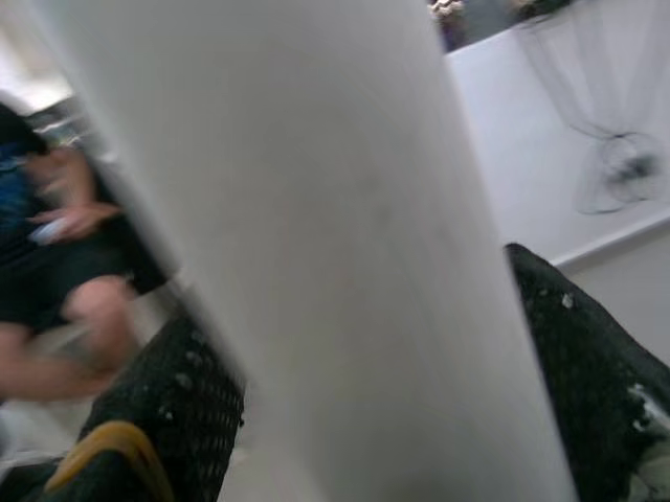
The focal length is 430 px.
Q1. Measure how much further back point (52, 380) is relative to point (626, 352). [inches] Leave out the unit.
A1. 31.1

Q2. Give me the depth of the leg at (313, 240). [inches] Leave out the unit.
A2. 2.1

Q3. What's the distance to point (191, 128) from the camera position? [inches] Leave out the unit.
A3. 1.9

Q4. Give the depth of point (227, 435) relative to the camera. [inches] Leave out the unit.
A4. 2.8

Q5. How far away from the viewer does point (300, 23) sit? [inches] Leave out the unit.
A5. 1.8

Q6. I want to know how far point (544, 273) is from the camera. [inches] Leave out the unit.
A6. 2.9

